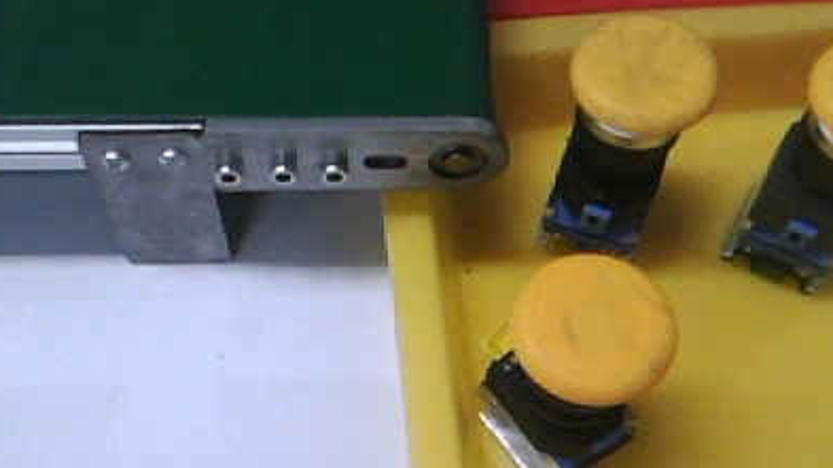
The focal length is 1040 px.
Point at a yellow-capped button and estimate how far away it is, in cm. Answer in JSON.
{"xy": [590, 325], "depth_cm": 24.0}
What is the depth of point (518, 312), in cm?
24.5
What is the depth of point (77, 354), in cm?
32.3
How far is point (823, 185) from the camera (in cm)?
28.6
